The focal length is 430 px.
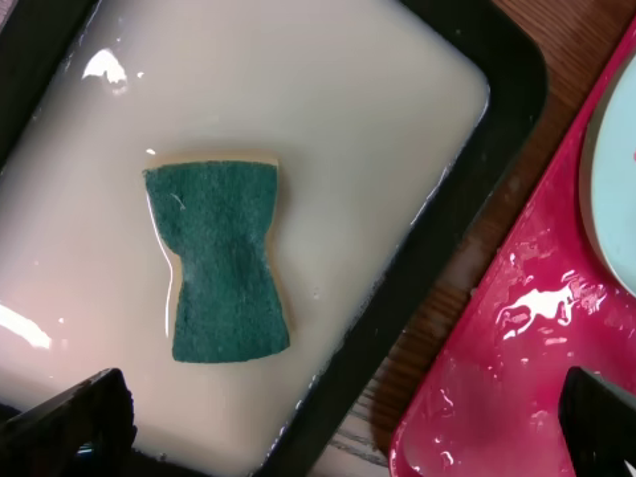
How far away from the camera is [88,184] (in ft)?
0.639

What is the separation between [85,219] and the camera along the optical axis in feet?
0.648

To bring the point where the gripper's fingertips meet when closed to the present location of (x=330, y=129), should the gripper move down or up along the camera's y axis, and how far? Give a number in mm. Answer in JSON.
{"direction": "up", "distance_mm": 87}

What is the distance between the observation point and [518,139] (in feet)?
0.643

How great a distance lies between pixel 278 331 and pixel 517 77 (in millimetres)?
165

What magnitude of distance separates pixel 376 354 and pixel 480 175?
10.2cm

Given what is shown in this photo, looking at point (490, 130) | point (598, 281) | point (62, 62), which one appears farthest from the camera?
point (598, 281)

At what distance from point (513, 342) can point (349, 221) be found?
12.9cm

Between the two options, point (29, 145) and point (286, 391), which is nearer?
point (29, 145)

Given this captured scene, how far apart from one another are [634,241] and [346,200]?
185 mm

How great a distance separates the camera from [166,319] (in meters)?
0.213

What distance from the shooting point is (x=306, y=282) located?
0.726 ft

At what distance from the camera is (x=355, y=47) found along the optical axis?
0.202 m

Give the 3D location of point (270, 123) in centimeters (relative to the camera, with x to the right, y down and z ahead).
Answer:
(-2.2, -5.3, 20.2)

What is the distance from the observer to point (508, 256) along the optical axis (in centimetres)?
24.0

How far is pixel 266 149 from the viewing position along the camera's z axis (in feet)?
0.670

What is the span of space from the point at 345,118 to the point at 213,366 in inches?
5.52

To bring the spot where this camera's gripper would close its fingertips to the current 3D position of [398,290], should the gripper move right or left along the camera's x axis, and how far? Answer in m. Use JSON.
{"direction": "right", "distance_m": 0.036}

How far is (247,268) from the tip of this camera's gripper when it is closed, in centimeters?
11.8

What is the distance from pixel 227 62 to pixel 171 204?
0.222ft

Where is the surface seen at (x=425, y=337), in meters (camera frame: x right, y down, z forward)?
(0.062, 0.056, 0.241)

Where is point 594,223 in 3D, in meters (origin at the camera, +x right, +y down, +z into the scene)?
(0.157, -0.009, 0.233)

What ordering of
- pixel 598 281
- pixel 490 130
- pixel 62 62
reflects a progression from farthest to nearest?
pixel 598 281, pixel 490 130, pixel 62 62

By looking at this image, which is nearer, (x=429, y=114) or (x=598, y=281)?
(x=429, y=114)

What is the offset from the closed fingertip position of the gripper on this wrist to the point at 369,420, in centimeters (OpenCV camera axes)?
(2.4, 7.2, 15.2)

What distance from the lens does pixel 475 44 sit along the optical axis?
0.199 m
